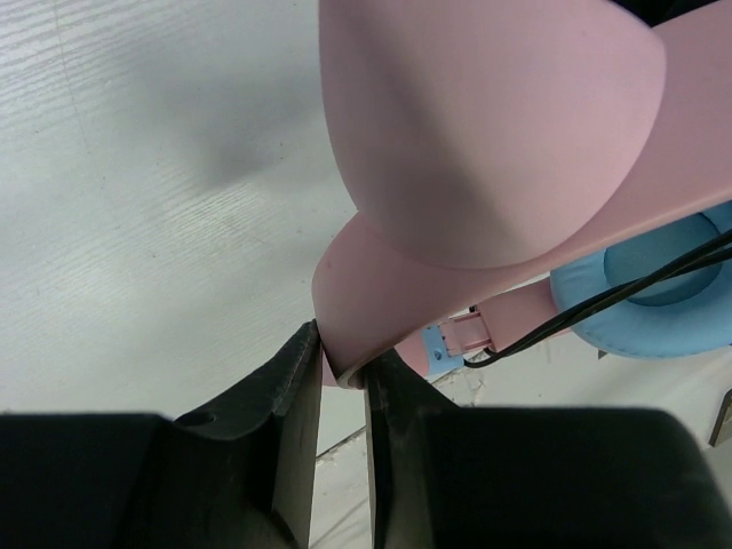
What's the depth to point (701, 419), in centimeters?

78.2 cm

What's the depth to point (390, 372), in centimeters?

10.0 cm

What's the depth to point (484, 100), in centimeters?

7.9 cm

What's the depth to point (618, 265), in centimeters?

18.9 cm

